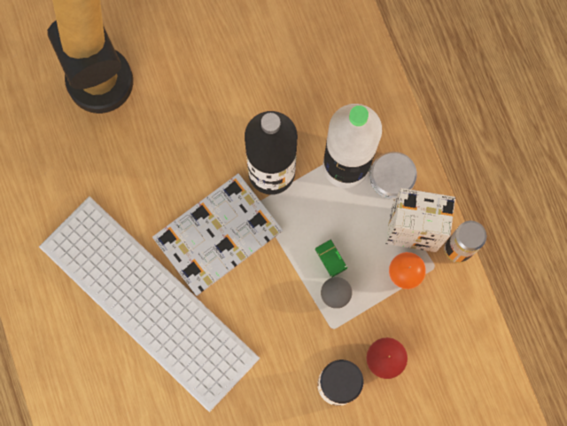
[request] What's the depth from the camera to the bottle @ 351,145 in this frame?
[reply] approximately 1.66m
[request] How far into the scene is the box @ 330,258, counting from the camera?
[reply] approximately 1.85m
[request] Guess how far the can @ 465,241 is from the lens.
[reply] approximately 1.75m
